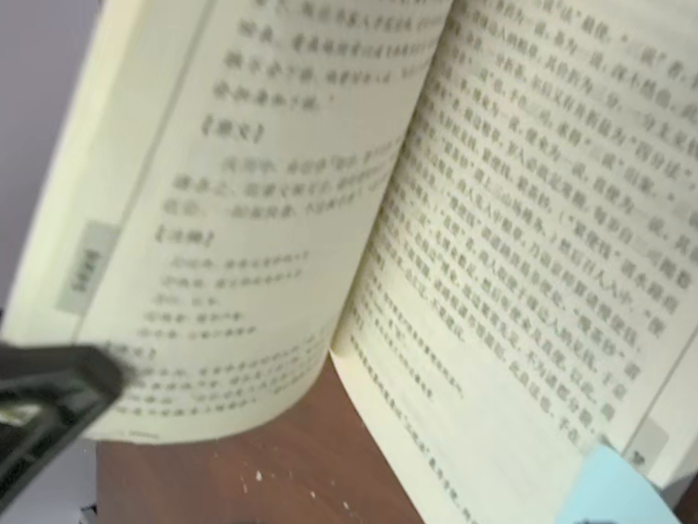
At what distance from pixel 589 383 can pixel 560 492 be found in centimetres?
2.8

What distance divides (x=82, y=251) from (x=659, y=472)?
13.3cm

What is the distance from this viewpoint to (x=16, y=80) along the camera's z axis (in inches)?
22.78

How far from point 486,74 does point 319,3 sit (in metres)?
0.06

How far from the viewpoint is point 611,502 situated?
152mm

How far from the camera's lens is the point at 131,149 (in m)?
0.13

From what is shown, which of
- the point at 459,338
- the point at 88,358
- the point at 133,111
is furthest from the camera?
the point at 459,338

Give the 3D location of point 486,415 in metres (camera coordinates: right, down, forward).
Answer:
(0.040, 0.039, 0.184)

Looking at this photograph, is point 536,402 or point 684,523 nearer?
point 684,523

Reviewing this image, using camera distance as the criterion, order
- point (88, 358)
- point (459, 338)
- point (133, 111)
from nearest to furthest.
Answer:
1. point (133, 111)
2. point (88, 358)
3. point (459, 338)

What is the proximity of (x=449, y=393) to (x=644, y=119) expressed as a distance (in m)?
0.09

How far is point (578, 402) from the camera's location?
0.16 meters

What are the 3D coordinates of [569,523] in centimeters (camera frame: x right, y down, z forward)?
(5.5, 5.9, 16.3)

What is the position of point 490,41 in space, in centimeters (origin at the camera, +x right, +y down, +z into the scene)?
(4.0, -5.8, 17.0)

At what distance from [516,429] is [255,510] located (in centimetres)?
18.5

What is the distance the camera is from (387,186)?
8.30 inches

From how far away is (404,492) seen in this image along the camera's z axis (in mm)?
224

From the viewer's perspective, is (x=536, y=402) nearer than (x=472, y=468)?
Yes

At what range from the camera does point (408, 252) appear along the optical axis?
0.675 ft

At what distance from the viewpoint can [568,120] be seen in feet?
0.50

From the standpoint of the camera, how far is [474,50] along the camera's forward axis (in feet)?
0.57

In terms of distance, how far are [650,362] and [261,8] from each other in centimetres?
11.0

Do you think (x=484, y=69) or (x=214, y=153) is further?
(x=484, y=69)
